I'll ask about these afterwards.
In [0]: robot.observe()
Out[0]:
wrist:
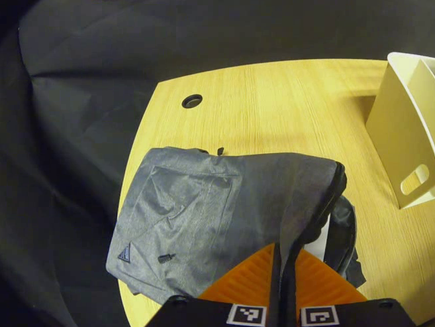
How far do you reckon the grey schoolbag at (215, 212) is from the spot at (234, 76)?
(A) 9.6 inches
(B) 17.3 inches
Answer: (B) 17.3 inches
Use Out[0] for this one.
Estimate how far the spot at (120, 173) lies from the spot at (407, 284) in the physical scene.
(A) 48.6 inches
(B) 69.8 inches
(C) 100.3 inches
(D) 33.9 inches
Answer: (D) 33.9 inches
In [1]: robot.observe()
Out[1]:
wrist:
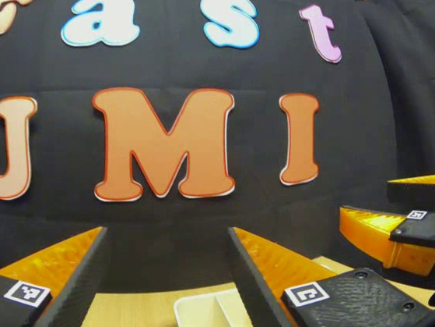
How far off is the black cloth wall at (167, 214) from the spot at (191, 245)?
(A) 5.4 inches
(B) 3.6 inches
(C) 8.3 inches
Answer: (A) 5.4 inches
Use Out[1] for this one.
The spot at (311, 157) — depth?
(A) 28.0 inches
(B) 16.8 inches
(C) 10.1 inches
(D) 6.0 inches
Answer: (A) 28.0 inches
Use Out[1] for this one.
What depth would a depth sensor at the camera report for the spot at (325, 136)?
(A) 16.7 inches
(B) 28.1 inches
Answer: (B) 28.1 inches
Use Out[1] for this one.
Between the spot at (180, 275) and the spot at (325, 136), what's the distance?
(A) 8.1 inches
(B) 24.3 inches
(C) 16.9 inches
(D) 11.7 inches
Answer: (B) 24.3 inches
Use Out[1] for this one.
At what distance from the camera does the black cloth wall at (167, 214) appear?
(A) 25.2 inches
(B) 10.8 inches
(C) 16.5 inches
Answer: (A) 25.2 inches
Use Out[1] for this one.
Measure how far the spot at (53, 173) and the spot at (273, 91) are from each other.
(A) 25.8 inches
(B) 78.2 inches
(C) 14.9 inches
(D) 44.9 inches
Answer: (A) 25.8 inches
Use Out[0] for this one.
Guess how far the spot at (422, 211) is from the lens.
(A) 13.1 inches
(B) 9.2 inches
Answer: (B) 9.2 inches
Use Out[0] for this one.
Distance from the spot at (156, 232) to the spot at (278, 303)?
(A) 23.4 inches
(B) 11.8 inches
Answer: (B) 11.8 inches
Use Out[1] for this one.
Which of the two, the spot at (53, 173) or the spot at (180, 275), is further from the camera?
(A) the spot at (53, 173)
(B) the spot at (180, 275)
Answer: (B) the spot at (180, 275)
